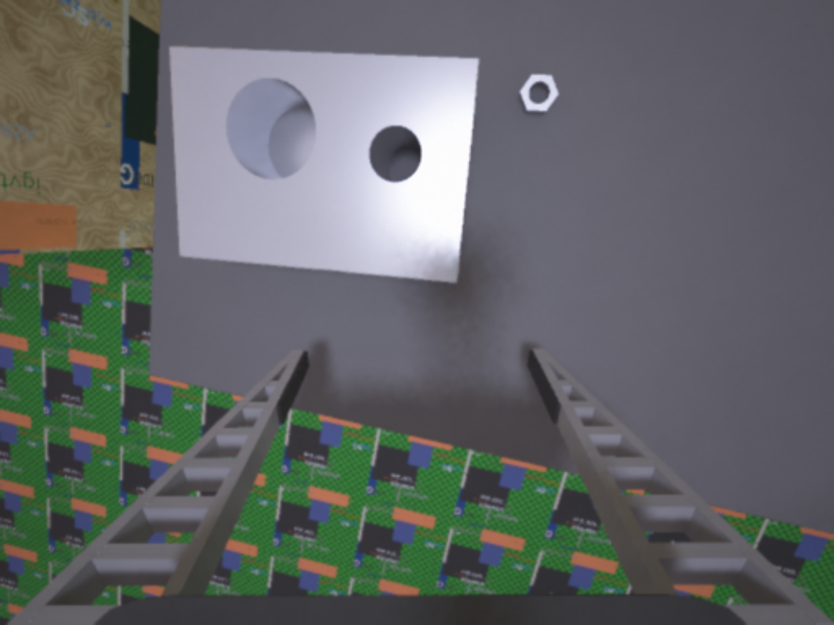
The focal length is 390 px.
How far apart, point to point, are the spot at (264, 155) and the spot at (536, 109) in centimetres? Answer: approximately 11.6 centimeters
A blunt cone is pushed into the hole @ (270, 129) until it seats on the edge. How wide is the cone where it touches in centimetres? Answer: approximately 3.4 centimeters
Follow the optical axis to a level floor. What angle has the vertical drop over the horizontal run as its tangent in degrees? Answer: approximately 76°
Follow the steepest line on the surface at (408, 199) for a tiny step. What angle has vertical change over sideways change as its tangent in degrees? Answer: approximately 0°
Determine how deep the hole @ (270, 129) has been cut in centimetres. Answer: approximately 3.1 centimeters
